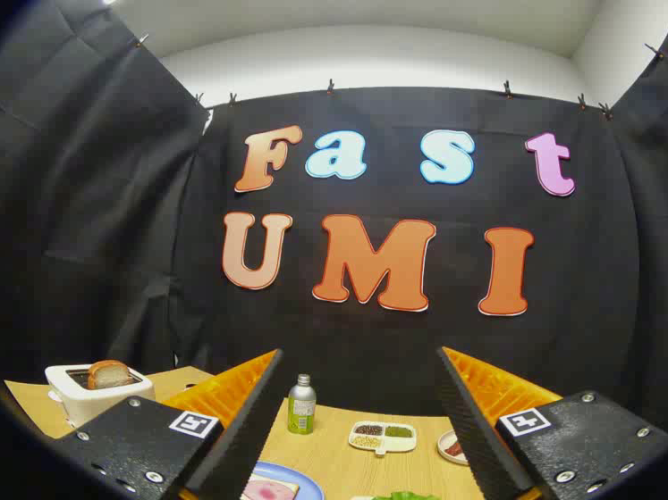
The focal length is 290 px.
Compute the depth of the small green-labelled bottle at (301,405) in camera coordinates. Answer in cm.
57.2 centimetres
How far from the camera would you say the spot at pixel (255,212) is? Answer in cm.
113.5 centimetres
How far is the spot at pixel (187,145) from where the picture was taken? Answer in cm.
131.6 centimetres
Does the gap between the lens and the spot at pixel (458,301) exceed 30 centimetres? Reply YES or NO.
YES
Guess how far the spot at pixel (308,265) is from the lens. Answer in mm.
999 millimetres
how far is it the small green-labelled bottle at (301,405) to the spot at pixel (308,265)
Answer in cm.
54.6 centimetres
